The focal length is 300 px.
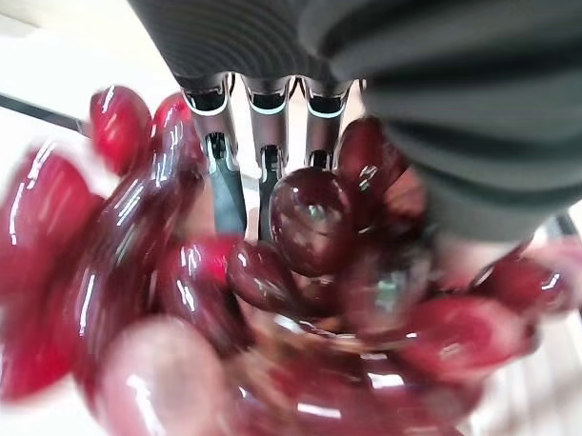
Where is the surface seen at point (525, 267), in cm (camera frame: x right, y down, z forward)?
(6.8, 1.5, 8.5)

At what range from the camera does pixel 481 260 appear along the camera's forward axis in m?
0.083

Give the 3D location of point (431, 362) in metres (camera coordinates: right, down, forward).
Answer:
(0.041, 0.042, 0.084)

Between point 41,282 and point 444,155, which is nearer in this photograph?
point 444,155

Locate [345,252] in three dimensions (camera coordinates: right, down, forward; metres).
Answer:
(0.018, 0.011, 0.095)

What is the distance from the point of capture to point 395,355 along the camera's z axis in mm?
87

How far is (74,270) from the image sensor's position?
0.334ft

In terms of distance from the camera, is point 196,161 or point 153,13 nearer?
point 153,13

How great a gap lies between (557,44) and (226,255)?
89 millimetres

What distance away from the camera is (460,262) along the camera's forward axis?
8.5 centimetres

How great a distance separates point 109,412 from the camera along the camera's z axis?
2.84 inches

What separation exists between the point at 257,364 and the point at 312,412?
23mm

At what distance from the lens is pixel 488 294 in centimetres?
7.9

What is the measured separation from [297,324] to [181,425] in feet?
0.129

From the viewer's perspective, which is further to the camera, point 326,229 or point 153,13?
point 326,229

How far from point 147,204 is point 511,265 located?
0.123m

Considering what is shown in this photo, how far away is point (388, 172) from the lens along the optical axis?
101mm

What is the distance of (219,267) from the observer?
0.097 m

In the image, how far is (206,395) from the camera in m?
0.079

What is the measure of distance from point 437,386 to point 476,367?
0.044 feet

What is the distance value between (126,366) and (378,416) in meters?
0.078
